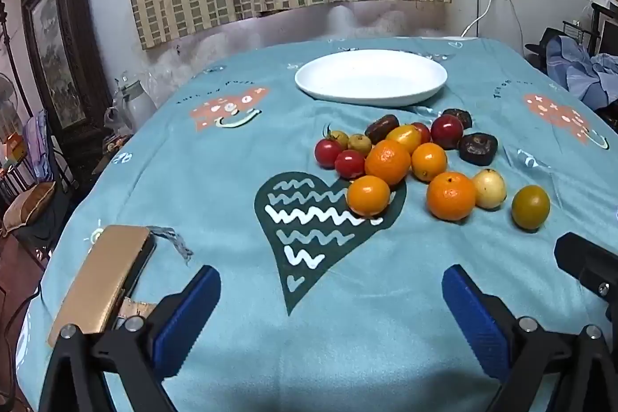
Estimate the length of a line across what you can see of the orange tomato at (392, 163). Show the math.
True size ≈ 3.9 cm
Edge pixels: (370, 152), (408, 171)
Apparent size = √((408 - 370)² + (171 - 152)²) = 42 px
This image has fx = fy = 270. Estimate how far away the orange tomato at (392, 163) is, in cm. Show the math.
Distance from the camera = focal length · true size / apparent size = 270 · 3.9 / 42 = 25.1 cm
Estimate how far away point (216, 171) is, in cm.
30.3
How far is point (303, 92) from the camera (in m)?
0.408
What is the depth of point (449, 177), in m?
0.213
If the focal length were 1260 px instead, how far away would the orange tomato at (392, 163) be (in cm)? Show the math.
Distance from the camera = focal length · true size / apparent size = 1260 · 3.9 / 42 = 117.0 cm
